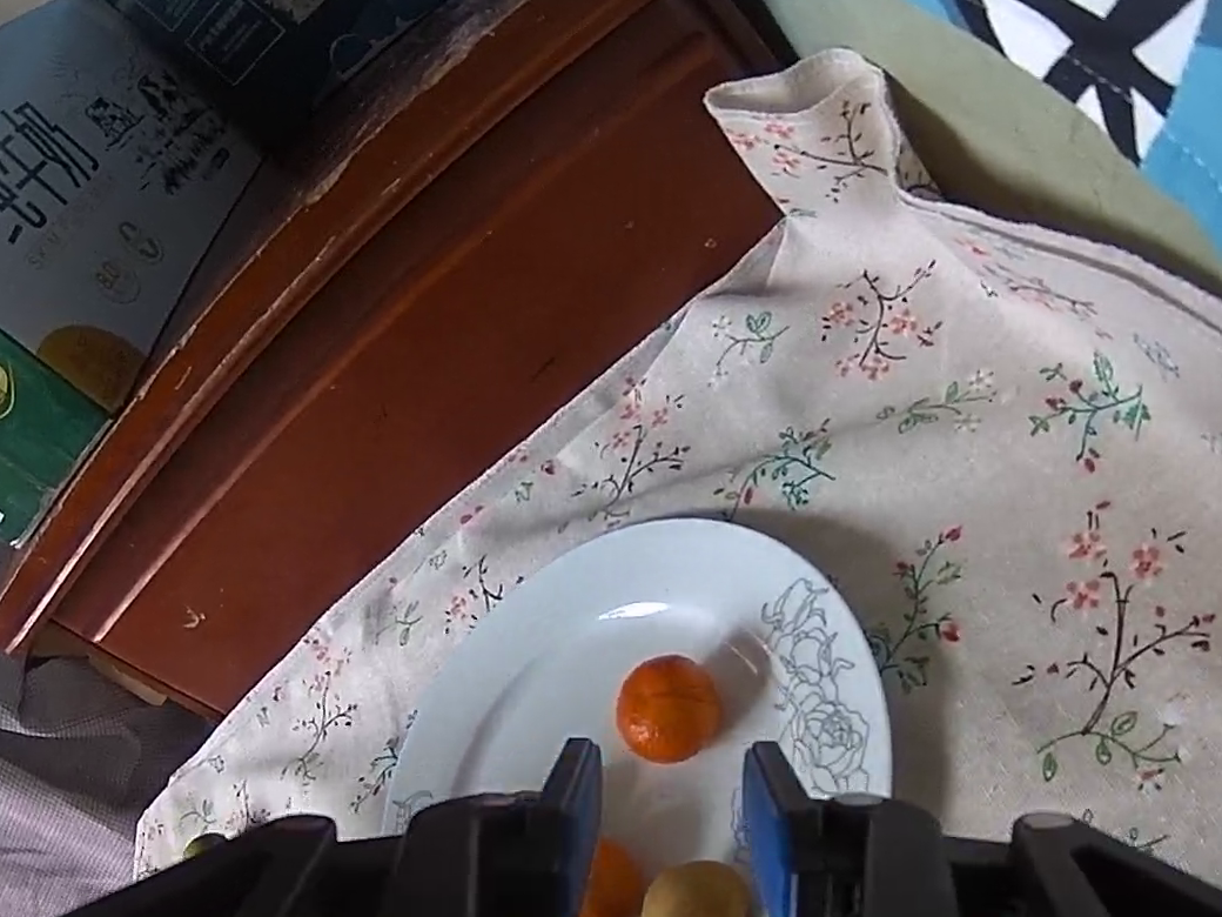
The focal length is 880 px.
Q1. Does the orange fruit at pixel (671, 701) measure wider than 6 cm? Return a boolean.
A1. False

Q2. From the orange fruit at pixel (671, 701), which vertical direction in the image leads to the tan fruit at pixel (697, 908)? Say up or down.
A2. Down.

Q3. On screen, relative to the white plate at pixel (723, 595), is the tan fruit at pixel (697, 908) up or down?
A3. Down.

